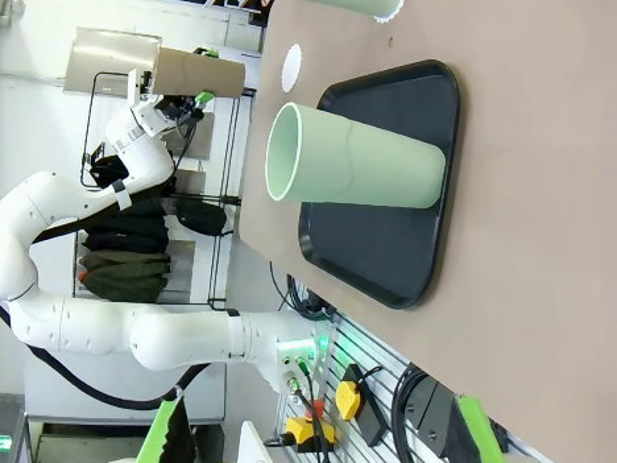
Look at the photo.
What is the depth value of the spot at pixel 223,443 (m)? Answer: 4.08
What is the depth value of the spot at pixel 206,249 (m)? Answer: 4.38
What is the depth value of the spot at pixel 293,455 (m)? Answer: 1.00
What is the depth value of the spot at pixel 85,428 (m)? Answer: 4.42
What is the depth value of the spot at pixel 207,133 (m)? Answer: 4.20
